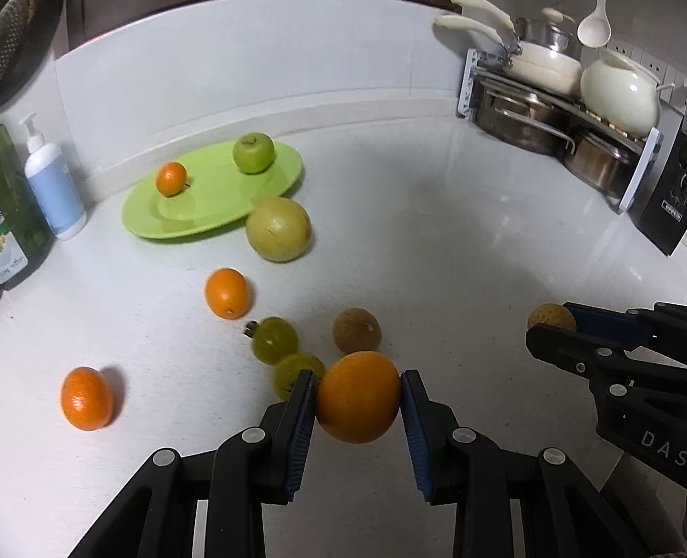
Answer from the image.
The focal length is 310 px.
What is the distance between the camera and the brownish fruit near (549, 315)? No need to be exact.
That's 133 millimeters.

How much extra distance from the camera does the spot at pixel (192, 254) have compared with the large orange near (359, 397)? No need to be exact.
The spot at pixel (192, 254) sits 155 millimeters further back.

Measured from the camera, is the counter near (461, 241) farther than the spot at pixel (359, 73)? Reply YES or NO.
NO

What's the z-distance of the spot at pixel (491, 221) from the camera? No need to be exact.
It's about 292 millimeters away.

